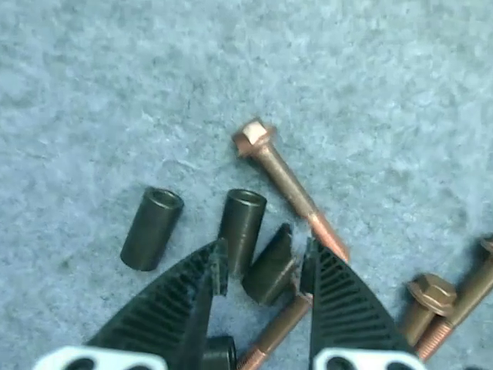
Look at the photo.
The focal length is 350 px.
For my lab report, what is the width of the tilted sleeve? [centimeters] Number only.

1.7

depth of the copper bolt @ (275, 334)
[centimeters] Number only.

16.4

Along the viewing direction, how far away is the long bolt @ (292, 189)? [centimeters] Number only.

14.7

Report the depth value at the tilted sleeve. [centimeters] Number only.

15.1

